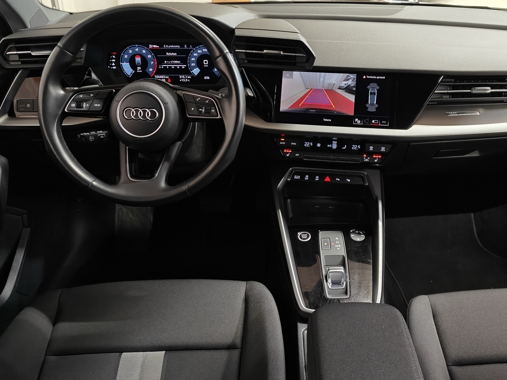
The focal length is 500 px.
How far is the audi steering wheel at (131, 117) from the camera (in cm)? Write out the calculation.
Edge pixels: (38, 104), (245, 104)
Real size ≈ 39.0 cm
Size in the image = 245 - 38 = 207 px
Depth = focal length × real size / size in the image = 500 × 39.0 / 207 = 94.2 cm
